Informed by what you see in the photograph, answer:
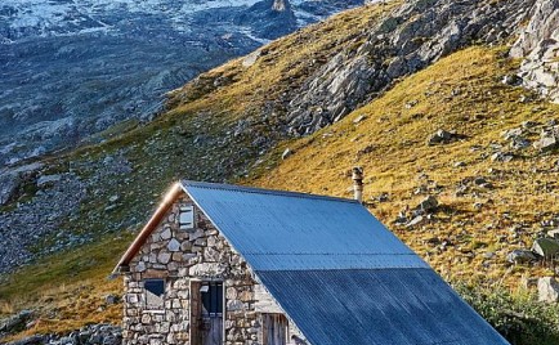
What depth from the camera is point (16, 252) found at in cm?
5407

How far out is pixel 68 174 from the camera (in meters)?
66.7

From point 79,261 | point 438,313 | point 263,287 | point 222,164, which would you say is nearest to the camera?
point 263,287

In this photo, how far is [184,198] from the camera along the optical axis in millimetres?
18421

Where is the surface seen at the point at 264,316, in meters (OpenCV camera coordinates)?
(-0.33, 3.23, 16.05)

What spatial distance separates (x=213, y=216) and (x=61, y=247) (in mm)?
38950

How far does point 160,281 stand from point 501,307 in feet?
34.1

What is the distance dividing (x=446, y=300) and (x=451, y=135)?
100 feet

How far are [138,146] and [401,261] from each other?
53935mm

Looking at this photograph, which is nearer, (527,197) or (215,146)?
(527,197)

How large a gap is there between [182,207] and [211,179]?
40910 mm

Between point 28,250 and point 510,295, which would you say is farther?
point 28,250

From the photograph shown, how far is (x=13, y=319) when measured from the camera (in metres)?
34.3

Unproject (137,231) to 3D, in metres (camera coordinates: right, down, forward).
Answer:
(-10.19, 4.16, 51.01)

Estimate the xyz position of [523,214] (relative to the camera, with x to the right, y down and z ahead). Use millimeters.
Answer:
(11284, 1928, 32079)

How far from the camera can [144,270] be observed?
751 inches

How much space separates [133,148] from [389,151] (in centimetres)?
3042

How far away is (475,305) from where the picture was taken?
21419 mm

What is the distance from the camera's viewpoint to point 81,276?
4264 centimetres

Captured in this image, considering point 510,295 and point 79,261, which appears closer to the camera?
point 510,295

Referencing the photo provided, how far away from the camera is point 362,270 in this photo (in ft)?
61.2

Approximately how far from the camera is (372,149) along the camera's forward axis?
51.7 m

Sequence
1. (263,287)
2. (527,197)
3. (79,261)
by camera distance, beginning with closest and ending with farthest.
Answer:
(263,287) → (527,197) → (79,261)
